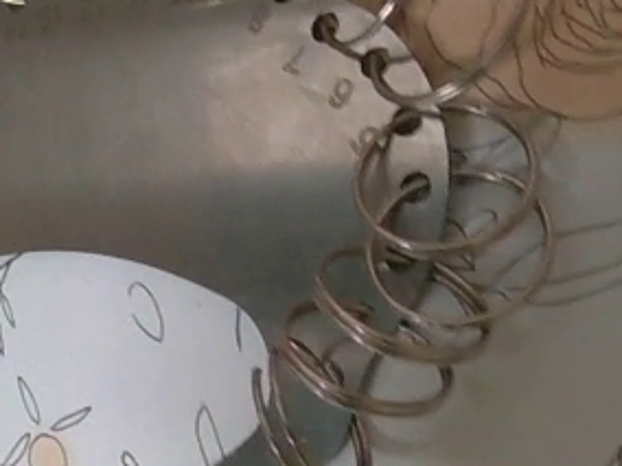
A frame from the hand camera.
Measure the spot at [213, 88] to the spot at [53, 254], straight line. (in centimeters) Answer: 4.2 cm
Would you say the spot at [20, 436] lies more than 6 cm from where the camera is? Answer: Yep
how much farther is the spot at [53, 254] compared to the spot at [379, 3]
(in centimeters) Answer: 2.3 cm
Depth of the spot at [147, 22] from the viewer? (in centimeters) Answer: 14.2 cm
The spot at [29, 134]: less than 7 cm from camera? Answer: Nope
